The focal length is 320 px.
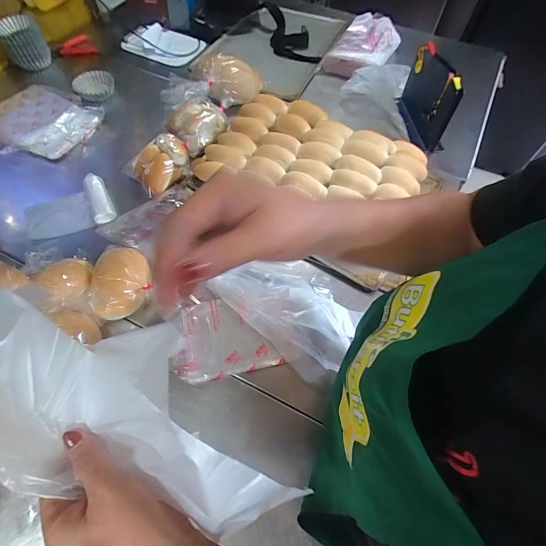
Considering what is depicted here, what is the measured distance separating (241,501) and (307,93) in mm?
944

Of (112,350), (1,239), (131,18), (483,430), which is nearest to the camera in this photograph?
(483,430)

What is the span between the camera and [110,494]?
21.2cm

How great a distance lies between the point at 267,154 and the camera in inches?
25.09

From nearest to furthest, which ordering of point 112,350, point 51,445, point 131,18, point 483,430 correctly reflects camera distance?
1. point 483,430
2. point 51,445
3. point 112,350
4. point 131,18

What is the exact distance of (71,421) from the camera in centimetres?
24.5

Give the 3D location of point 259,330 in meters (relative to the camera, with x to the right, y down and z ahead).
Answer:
(-0.023, 0.098, 0.527)

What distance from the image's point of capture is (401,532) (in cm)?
18.6

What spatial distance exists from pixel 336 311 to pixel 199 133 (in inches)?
18.87

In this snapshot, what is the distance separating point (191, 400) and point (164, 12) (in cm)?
111.6

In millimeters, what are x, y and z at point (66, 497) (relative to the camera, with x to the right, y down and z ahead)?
(-148, 161, 222)

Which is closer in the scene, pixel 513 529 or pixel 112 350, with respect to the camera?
pixel 513 529

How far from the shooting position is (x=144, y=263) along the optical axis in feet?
1.793

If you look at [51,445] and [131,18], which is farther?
[131,18]

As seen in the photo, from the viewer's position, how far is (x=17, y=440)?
0.222m

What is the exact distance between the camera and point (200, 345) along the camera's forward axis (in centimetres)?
50.8

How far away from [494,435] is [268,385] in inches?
14.30

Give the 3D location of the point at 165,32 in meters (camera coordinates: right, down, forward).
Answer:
(-0.310, -0.687, 0.954)

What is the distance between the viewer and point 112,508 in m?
0.207

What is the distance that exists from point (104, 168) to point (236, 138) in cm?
36.3

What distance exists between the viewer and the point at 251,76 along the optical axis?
801 millimetres

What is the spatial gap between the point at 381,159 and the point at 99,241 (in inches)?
22.68

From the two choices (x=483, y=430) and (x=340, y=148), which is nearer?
(x=483, y=430)
